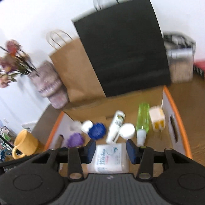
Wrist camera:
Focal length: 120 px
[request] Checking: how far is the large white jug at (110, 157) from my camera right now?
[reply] Roughly 21.5 cm
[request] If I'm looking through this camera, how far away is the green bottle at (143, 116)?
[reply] Roughly 28.4 cm
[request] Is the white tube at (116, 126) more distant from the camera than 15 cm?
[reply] Yes
